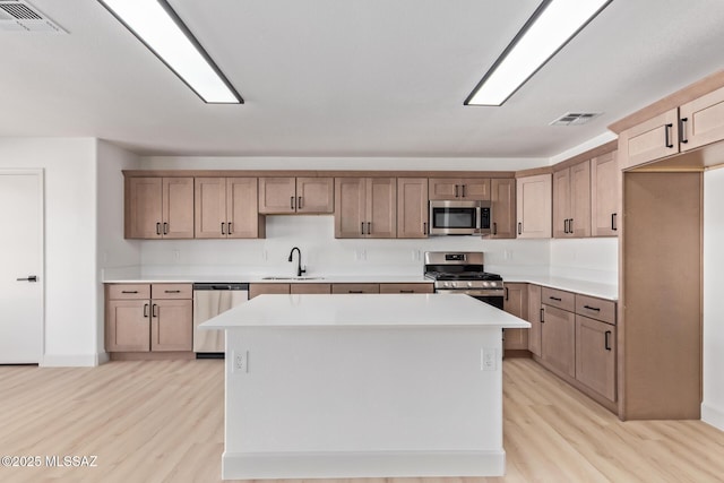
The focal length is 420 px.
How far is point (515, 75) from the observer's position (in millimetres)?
2775

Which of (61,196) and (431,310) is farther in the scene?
(61,196)

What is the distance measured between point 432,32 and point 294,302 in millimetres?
1892

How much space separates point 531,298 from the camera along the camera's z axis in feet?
15.5

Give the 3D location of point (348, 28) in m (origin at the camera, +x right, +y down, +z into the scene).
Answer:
(-0.07, -1.11, 2.20)

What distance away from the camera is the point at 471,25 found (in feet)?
7.13

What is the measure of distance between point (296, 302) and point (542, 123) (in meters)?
2.77

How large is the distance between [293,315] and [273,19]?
157 centimetres

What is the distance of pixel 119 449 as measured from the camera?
105 inches

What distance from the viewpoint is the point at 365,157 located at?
17.6 feet

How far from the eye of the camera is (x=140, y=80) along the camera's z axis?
289 centimetres

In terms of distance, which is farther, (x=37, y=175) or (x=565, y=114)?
(x=37, y=175)

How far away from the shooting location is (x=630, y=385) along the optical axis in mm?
3066

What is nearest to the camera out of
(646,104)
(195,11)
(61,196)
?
(195,11)

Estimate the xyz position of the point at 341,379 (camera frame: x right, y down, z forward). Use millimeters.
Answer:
(-119, 784, 2398)

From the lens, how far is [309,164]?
5.37 metres

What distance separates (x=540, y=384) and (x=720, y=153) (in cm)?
239

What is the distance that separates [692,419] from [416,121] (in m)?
3.14

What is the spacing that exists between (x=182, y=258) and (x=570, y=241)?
15.6ft

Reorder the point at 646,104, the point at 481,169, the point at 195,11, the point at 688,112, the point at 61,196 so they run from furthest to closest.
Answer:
the point at 481,169 → the point at 61,196 → the point at 646,104 → the point at 688,112 → the point at 195,11

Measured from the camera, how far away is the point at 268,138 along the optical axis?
4.45m

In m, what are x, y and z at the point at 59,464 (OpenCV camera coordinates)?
(-1.79, 1.32, 2.49)
